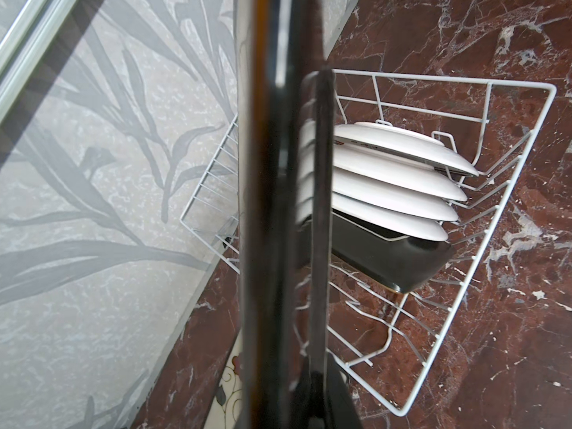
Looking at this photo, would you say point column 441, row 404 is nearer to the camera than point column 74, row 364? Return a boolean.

true

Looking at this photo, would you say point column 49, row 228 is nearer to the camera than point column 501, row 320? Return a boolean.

false

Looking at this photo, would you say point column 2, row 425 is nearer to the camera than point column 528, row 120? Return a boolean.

false

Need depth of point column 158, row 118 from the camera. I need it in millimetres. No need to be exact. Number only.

456

